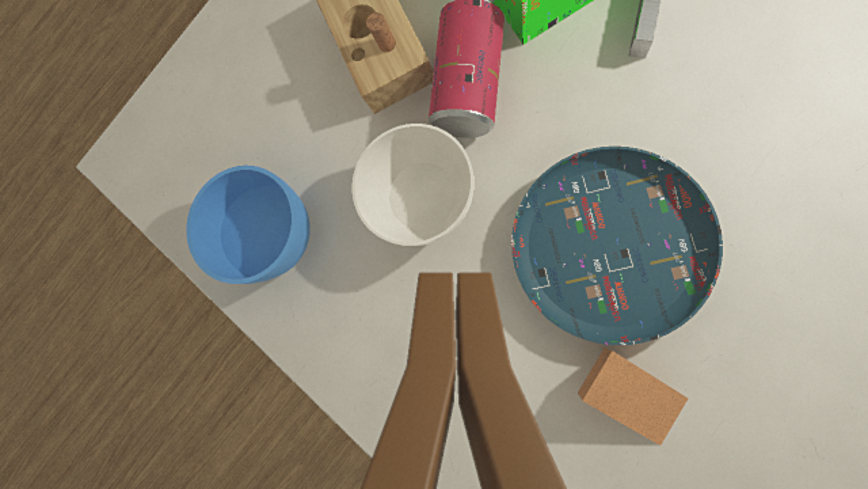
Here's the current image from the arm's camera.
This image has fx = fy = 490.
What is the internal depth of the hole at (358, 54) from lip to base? Approximately 8 millimeters.
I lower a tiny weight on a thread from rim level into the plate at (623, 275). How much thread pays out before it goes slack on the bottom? Approximately 19 millimeters.
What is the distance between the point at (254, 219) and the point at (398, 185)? Approximately 167 millimeters.
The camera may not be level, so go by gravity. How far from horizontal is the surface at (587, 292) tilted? Approximately 0°.
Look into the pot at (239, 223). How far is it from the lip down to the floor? Approximately 43 millimeters.
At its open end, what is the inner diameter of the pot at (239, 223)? Approximately 113 millimeters.
